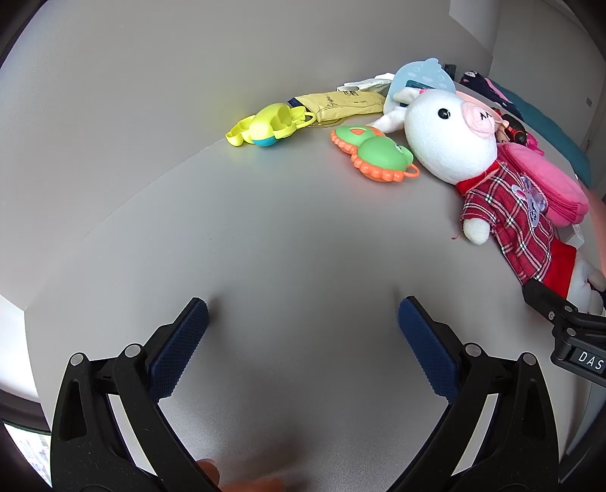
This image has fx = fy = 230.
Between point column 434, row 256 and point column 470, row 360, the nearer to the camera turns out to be point column 470, row 360.
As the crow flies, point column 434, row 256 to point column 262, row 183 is 13.2 cm.
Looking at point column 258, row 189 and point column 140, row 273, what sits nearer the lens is point column 140, row 273.
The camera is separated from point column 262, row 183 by 17.2 cm.
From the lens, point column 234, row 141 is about 19.2 cm away.
